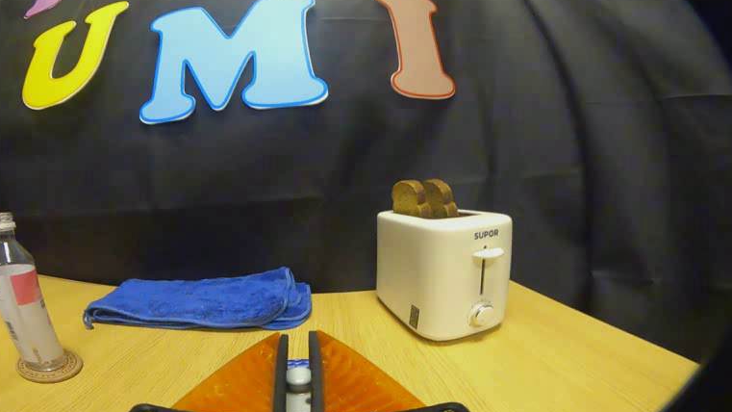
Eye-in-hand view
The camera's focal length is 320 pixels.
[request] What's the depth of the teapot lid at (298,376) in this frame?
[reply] The depth is 98 millimeters.
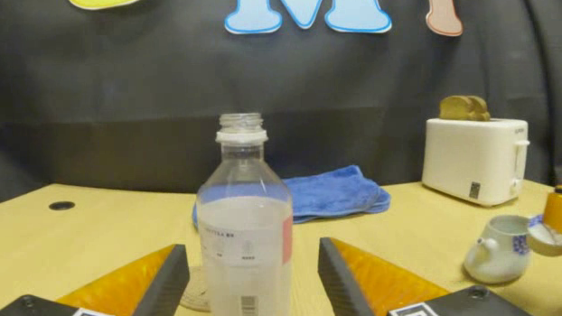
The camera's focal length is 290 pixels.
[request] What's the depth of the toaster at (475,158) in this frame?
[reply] The depth is 453 millimeters.
